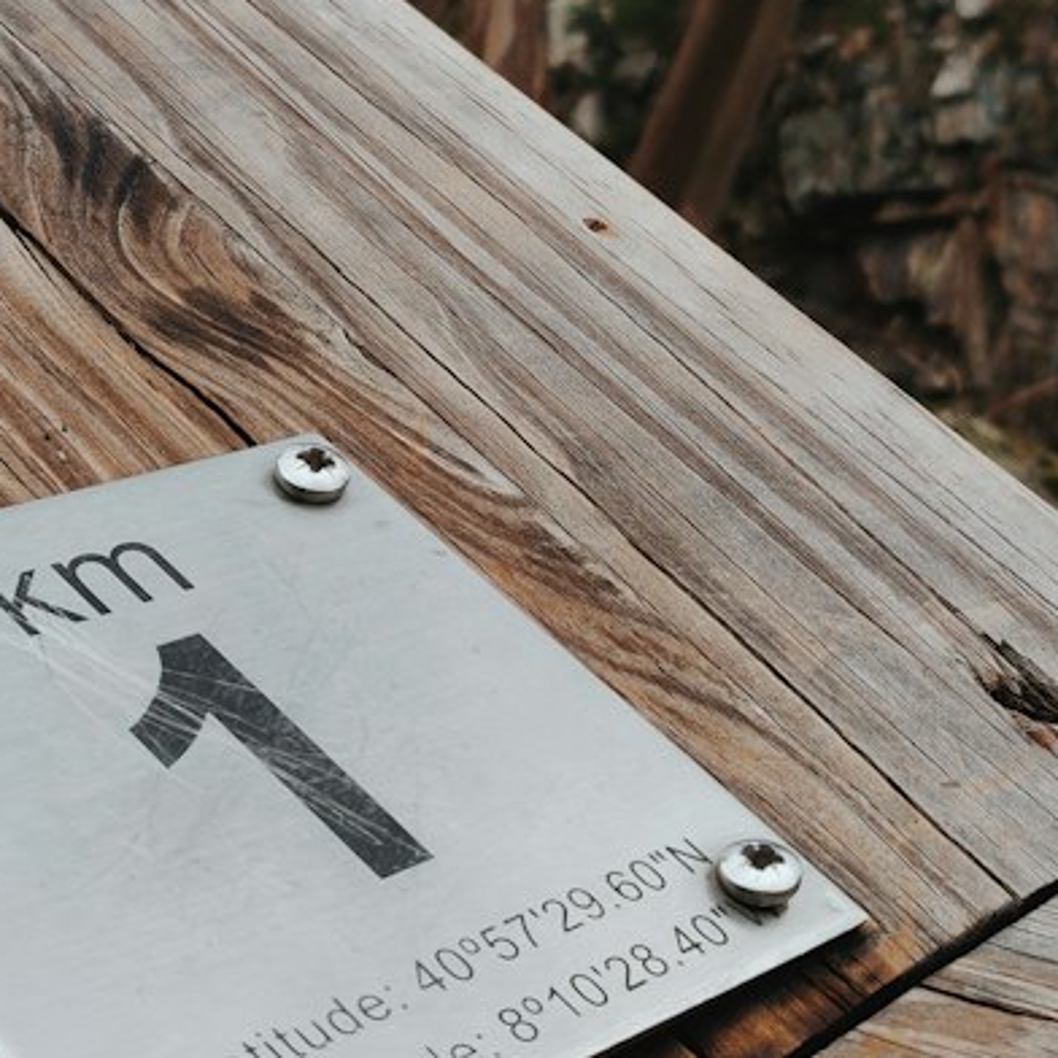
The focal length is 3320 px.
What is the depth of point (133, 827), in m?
0.320
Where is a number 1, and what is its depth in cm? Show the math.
Pixel: (271, 746)
Edge pixels: (163, 670), (422, 865)
Apparent size = √((422 - 163)² + (865 - 670)²) = 324 px
Actual size ≈ 3.2 cm
Depth = focal length · actual size / apparent size = 3320 · 3.2 / 324 = 32.8 cm
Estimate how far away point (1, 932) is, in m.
0.308
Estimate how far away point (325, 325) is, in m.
0.380
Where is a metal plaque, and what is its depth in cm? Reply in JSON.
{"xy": [230, 821], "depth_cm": 32.3}
